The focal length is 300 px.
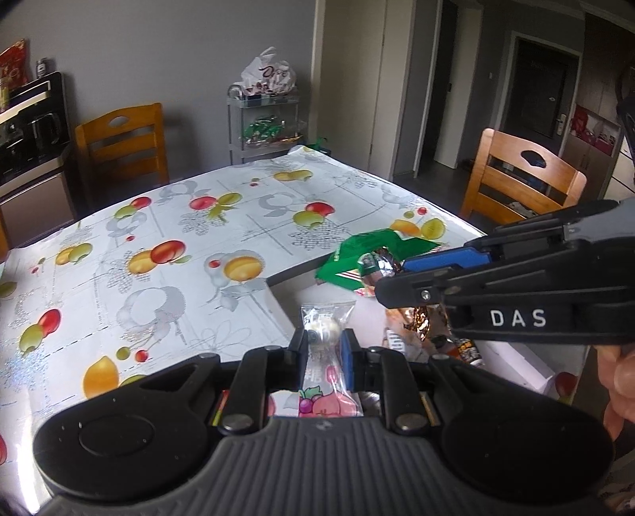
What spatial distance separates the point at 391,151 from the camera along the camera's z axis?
2.393 metres

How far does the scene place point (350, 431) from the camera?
55mm

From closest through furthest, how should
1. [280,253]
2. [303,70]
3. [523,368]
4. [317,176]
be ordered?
[523,368] → [280,253] → [317,176] → [303,70]

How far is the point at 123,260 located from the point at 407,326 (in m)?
0.429

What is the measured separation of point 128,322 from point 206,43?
139.7 centimetres

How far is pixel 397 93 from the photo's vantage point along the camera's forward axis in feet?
6.856

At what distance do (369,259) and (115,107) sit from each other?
1405mm

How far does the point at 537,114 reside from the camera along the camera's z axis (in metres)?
2.720

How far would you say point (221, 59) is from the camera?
114.2 cm

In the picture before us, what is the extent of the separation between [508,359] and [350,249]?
0.758 feet

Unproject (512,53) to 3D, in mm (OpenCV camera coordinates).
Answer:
(2590, -2869, 2542)

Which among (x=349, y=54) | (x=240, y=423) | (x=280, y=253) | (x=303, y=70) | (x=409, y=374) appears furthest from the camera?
(x=349, y=54)

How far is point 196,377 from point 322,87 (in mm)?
2174

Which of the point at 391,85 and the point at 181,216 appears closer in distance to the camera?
the point at 181,216

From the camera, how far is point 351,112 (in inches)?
84.83

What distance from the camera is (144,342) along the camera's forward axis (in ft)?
0.955

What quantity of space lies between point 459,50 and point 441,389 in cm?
375.6

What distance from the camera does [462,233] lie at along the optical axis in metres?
0.466

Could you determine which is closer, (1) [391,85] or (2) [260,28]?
(2) [260,28]

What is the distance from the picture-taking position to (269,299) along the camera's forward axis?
1.048 ft

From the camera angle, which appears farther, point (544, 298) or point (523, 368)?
point (523, 368)

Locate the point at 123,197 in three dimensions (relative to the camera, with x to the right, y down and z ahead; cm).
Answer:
(-93.5, -32.0, 114.1)

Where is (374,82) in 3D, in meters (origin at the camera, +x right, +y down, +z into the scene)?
(0.451, -1.546, 2.112)
